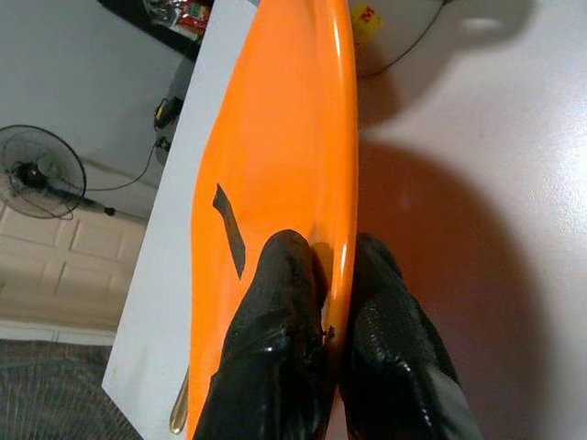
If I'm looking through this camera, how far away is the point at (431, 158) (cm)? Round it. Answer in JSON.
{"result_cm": 16}
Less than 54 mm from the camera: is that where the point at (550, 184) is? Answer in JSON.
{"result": false}
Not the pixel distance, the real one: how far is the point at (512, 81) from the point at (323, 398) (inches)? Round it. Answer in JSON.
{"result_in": 5}
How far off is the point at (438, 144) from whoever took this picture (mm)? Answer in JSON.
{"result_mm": 155}
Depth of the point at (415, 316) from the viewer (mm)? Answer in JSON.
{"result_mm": 64}
